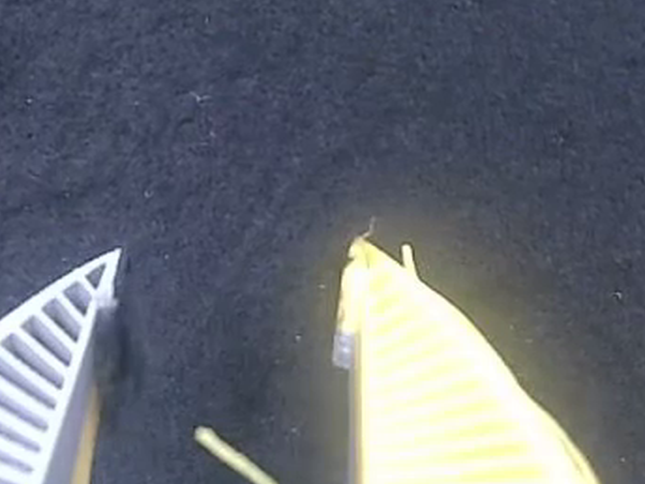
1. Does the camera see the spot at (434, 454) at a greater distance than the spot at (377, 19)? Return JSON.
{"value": false}
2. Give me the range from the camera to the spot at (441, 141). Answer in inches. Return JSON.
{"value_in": 8.0}
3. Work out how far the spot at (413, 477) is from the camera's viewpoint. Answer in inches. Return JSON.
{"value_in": 3.7}
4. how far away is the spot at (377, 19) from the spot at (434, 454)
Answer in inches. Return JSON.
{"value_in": 5.4}
